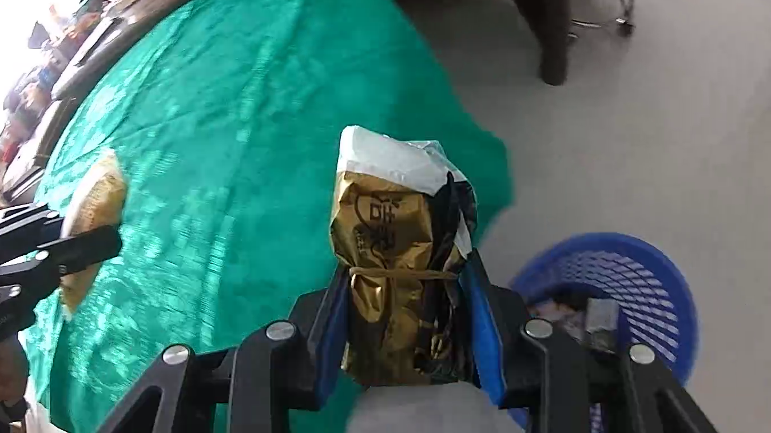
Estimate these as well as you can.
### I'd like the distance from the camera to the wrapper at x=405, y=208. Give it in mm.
roughly 104 millimeters

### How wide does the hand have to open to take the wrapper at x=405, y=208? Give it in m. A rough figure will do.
roughly 0.04 meters

